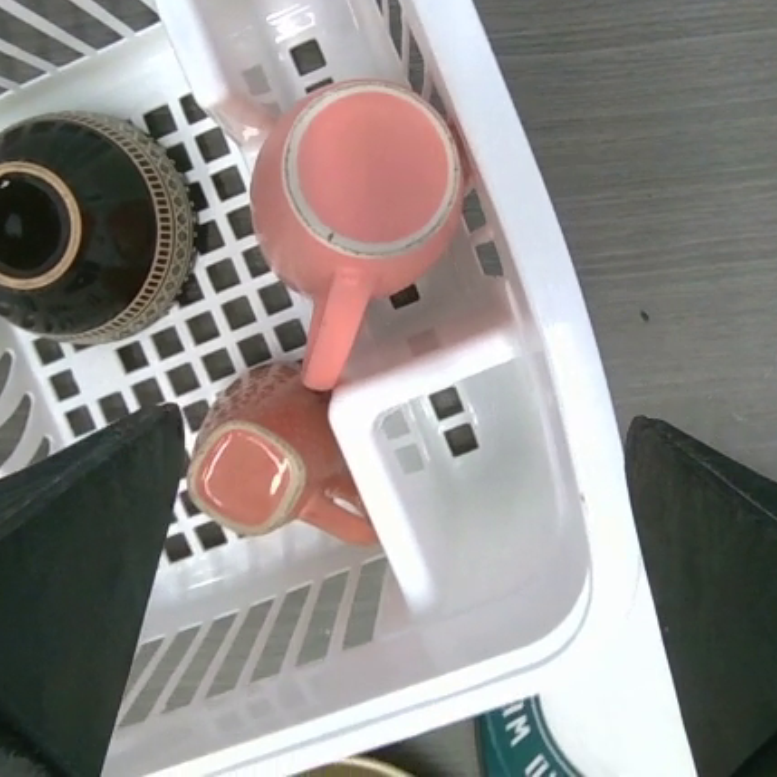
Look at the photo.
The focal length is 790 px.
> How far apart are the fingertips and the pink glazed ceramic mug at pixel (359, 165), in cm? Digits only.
12.6
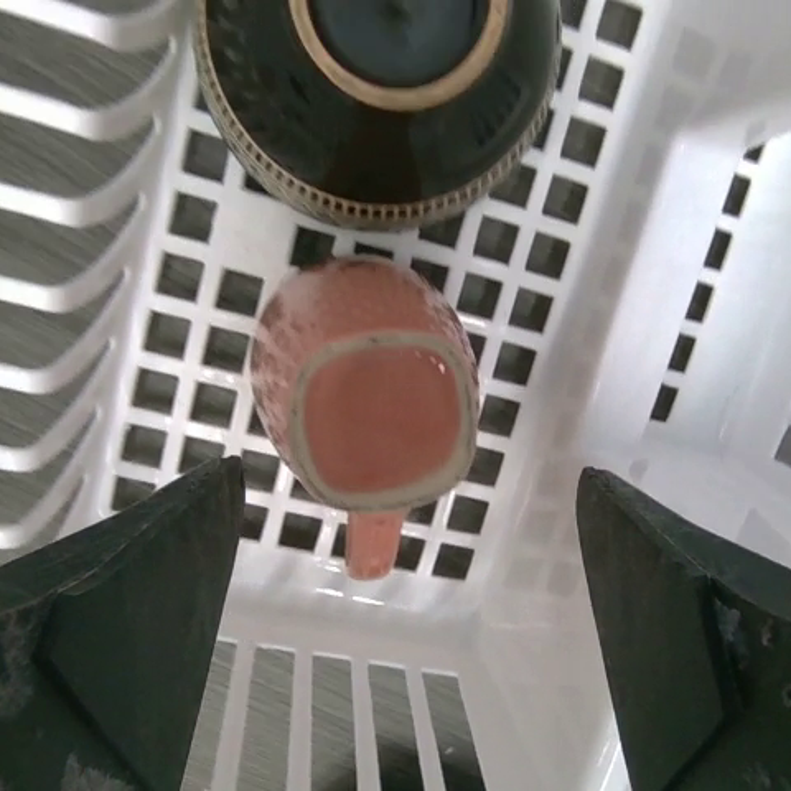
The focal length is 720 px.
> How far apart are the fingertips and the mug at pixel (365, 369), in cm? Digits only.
2.9
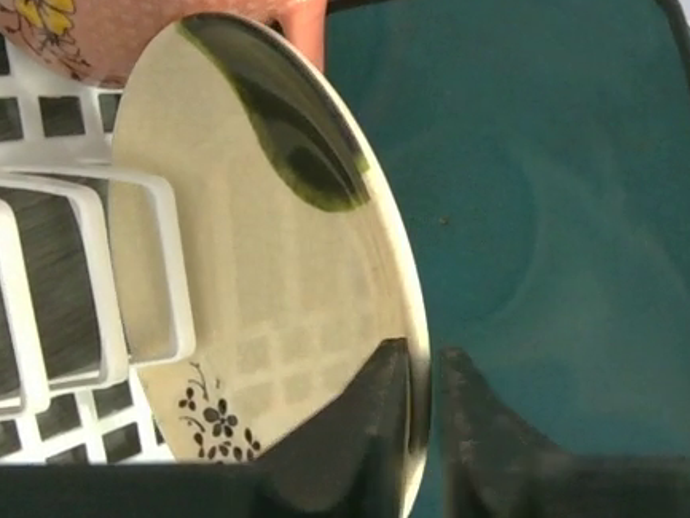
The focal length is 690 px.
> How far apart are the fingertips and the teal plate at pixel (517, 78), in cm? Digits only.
9.1
